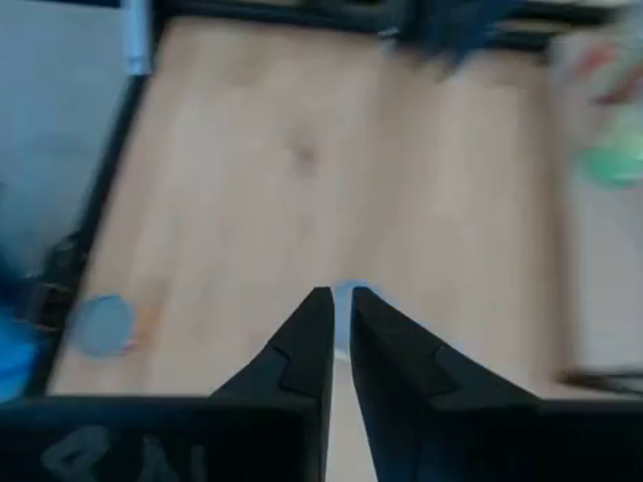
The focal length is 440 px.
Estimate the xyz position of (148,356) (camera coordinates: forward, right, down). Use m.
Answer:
(0.440, -0.182, 0.121)

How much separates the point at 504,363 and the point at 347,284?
0.177 m

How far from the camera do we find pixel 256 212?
499 millimetres

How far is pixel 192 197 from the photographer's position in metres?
0.502

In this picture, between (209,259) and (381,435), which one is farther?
(209,259)

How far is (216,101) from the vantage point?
54.8cm

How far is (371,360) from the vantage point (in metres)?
0.086

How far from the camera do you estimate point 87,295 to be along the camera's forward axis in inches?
18.08

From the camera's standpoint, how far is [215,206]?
49.9 cm

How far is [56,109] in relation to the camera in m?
1.189

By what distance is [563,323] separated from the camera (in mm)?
471

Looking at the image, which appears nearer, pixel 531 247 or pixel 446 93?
pixel 531 247

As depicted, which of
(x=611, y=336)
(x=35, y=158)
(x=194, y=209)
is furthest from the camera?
(x=35, y=158)

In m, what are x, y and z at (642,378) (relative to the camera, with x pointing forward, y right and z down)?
(0.405, 0.284, 0.122)

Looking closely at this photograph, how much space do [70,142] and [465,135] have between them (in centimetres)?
108.0

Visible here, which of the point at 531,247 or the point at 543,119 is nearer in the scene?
the point at 531,247

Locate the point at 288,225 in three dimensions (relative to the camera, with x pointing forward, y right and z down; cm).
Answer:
(49.5, -3.9, -1.8)

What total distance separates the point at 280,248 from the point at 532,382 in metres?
0.292

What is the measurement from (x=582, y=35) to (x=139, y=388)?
655mm

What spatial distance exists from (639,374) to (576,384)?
0.055m

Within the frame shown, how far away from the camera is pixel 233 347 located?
17.61 inches

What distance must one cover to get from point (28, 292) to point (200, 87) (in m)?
0.320

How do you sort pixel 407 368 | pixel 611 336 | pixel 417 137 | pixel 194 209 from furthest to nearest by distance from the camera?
pixel 417 137
pixel 194 209
pixel 611 336
pixel 407 368
